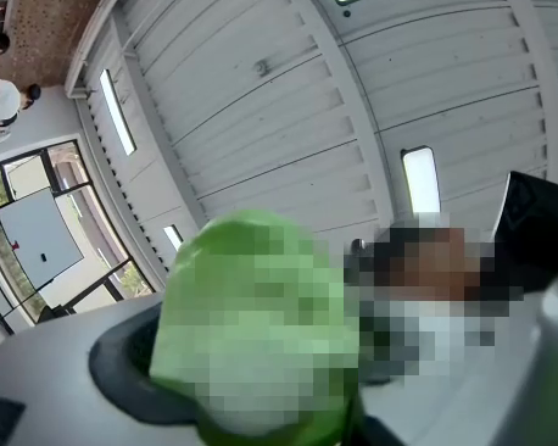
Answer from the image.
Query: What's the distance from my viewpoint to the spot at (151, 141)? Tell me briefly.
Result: The range from the camera to the spot at (151, 141) is 164 centimeters.
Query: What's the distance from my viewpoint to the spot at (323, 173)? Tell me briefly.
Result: The range from the camera to the spot at (323, 173) is 154 centimeters.
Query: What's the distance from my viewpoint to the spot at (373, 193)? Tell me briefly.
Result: The range from the camera to the spot at (373, 193) is 147 centimeters.
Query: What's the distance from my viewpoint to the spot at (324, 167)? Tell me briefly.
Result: The range from the camera to the spot at (324, 167) is 151 centimeters.
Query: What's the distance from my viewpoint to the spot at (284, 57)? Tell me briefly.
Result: The range from the camera to the spot at (284, 57) is 113 centimeters.
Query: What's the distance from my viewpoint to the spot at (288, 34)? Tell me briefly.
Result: The range from the camera to the spot at (288, 34) is 102 centimeters.
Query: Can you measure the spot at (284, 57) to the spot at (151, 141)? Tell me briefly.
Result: The real-world distance between the spot at (284, 57) and the spot at (151, 141) is approximately 165 centimeters.
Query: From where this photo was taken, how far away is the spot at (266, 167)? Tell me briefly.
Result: The spot at (266, 167) has a depth from the camera of 166 centimeters.
